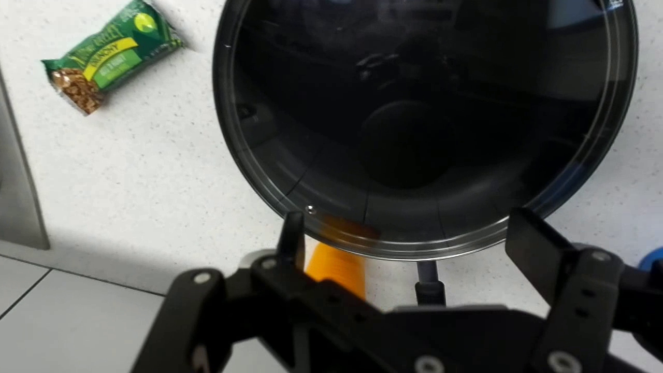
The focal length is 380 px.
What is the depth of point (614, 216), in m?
0.357
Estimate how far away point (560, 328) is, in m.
0.078
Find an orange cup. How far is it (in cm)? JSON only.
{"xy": [336, 267], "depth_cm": 38.0}
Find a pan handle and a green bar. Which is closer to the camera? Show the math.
Pan handle: at (430, 289), depth ≈ 34.6 cm
Green bar: at (111, 54), depth ≈ 31.4 cm
Compare the depths: 31.4 < 34.6
Answer: green bar
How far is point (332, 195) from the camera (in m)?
0.362
